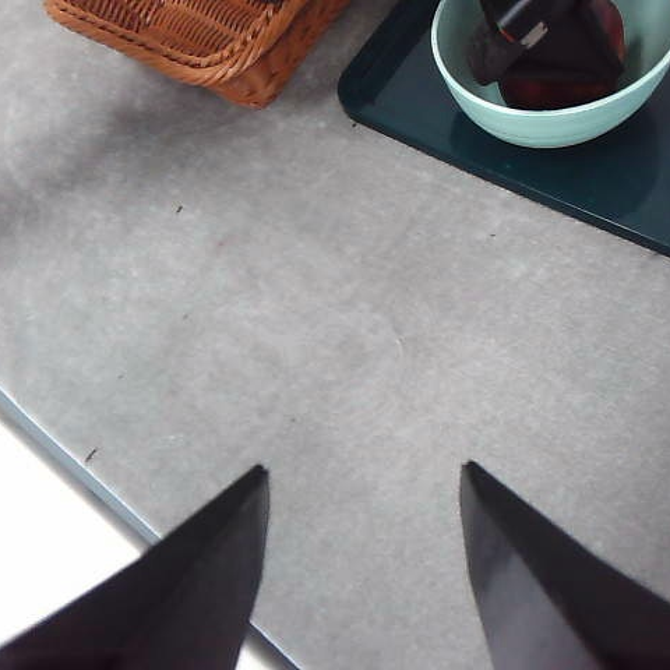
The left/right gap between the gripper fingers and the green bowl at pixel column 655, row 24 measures 144 mm right.
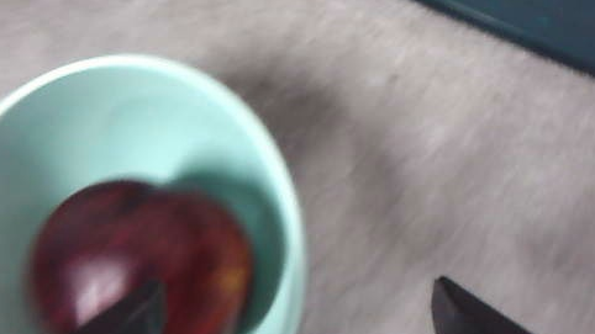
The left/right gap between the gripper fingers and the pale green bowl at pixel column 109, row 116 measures 62 mm left.
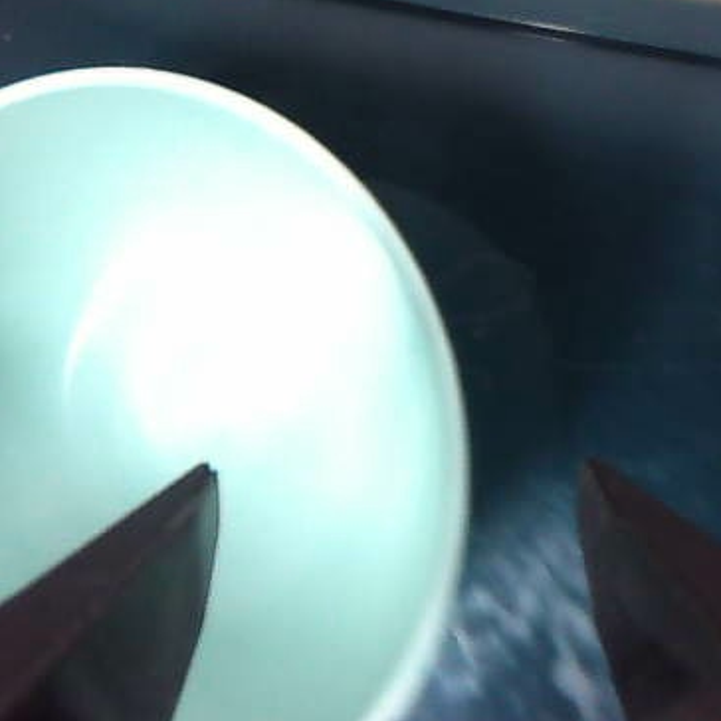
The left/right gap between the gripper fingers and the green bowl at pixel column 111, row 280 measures 61 mm left.
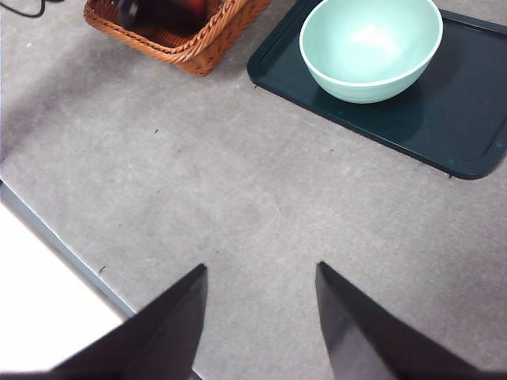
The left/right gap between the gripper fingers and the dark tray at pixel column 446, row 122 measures 166 mm right.
